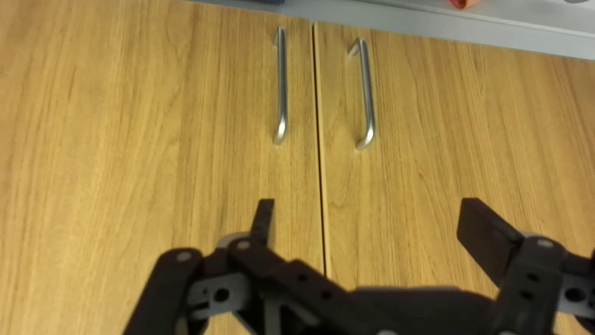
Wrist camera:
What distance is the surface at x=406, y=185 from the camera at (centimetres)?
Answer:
It's about 31.8 cm away.
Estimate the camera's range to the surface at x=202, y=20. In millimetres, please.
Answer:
318 mm or so.
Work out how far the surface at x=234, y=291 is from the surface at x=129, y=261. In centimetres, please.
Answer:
Approximately 16.0 cm.
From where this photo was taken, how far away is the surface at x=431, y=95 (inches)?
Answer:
14.0 in from the camera.
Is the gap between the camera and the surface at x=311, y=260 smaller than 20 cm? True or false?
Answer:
false
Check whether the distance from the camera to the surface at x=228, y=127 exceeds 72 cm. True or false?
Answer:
false
